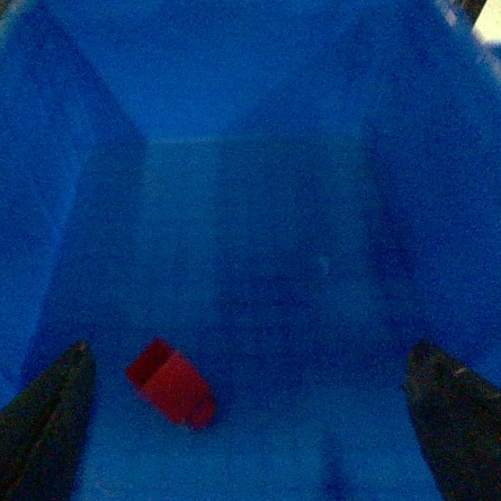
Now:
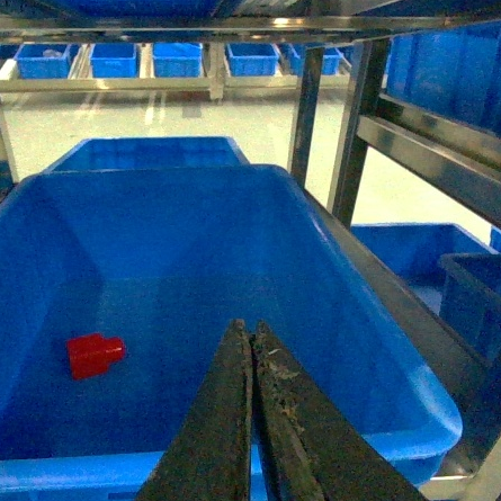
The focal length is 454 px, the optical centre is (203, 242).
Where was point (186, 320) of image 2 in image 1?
[258, 206]
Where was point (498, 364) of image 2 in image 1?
out of view
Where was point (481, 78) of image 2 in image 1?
out of view
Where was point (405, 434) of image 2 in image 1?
out of view
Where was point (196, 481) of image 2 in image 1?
on the gripper
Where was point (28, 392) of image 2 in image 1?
[61, 310]
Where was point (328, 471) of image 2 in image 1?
on the gripper
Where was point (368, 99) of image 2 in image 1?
out of view
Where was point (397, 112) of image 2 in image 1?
out of view
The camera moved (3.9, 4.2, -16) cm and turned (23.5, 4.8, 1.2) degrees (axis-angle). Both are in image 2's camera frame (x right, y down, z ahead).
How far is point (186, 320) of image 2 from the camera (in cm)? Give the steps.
Match in image 1: (258, 206)
Lens distortion: small
Without the rotation = (258, 206) rotated by (-23.5, -4.8, -1.2) degrees = (222, 397)
Disparity in y = 397 − 320 = 77 px
Pixels from centre = 397 − 242 = 155 px
Depth = (focal length × move down − pixels from centre × move ahead) ÷ disparity = (454 × 4.2 − 155 × (-16)) ÷ 77 = (1906.8 − (-2480)) ÷ 77 = 4386.8 ÷ 77 = 57.0 cm
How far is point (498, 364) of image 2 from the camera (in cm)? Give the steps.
Match in image 1: out of view, so can't triangulate
Depth by eye ≈ 35.3 cm
